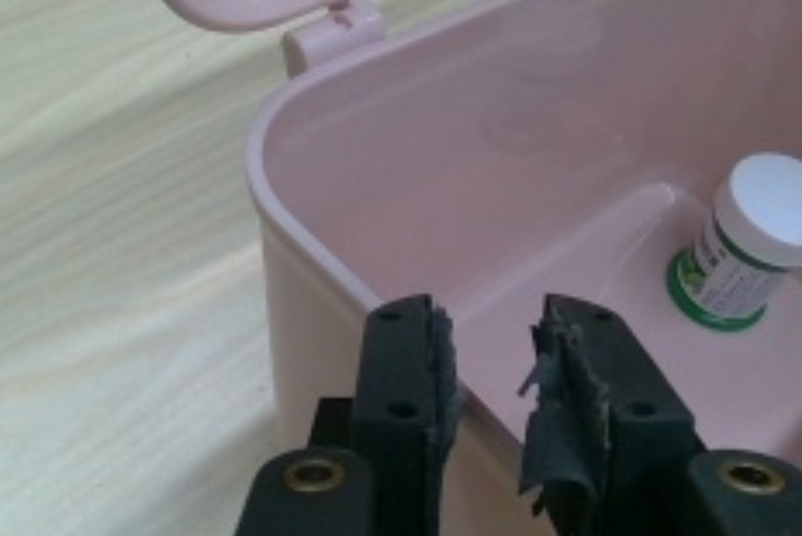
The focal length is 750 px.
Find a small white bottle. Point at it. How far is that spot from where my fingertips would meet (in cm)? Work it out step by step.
Where the fingertips would meet: pixel (488, 374), depth ≈ 11.4 cm
Small white bottle: pixel (779, 212), depth ≈ 24.0 cm
Ahead = object depth − fingertip depth = 24.0 − 11.4 = 12.6 cm
Right of the fingertips ≈ 10.4 cm
Down from the fingertips ≈ -4.4 cm
Straight-line distance = √(ahead² + right² + down²) = √(12.6² + 10.4² + (-4.4)²) = 16.9 cm
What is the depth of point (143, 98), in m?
0.305
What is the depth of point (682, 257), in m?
0.282
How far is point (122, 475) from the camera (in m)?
0.220
